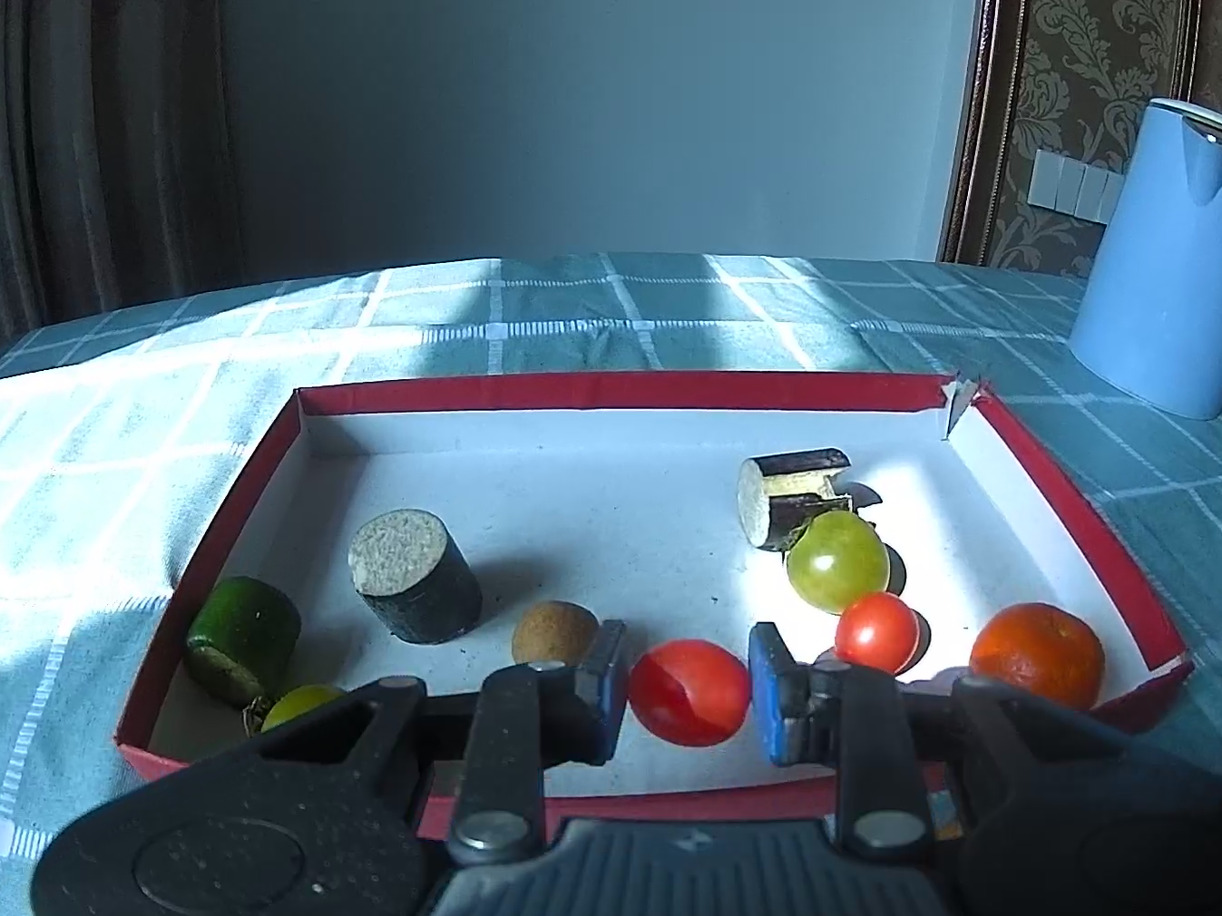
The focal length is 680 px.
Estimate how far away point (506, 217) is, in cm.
100.5
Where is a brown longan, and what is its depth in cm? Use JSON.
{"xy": [555, 632], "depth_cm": 17.9}
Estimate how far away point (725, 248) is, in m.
1.04
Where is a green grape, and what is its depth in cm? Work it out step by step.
Position in the image: (836, 561)
Edge pixels: (791, 585), (878, 538)
Apparent span = √((878 − 791)² + (585 − 538)²) = 99 px
True span ≈ 3.2 cm
Depth = focal length × true span / apparent span = 680 × 3.2 / 99 = 22.0 cm
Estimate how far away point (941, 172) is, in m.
0.91
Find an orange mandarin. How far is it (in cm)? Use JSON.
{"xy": [1039, 655], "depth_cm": 17.6}
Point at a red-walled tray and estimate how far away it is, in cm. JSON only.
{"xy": [621, 394], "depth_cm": 28.9}
